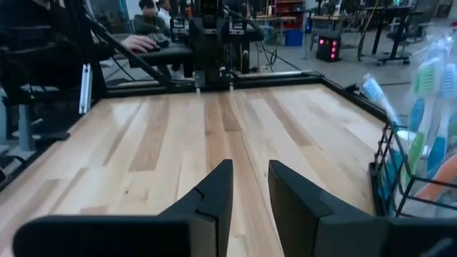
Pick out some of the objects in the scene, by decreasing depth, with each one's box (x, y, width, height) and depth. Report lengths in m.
blue bin: [284, 29, 19, 17]; 6.092 m
black computer tower: [316, 36, 25, 26]; 4.771 m
black wire basket: [368, 121, 89, 97]; 0.279 m
toothbrush: [401, 58, 41, 132]; 0.214 m
toothbrush: [427, 64, 30, 114]; 0.201 m

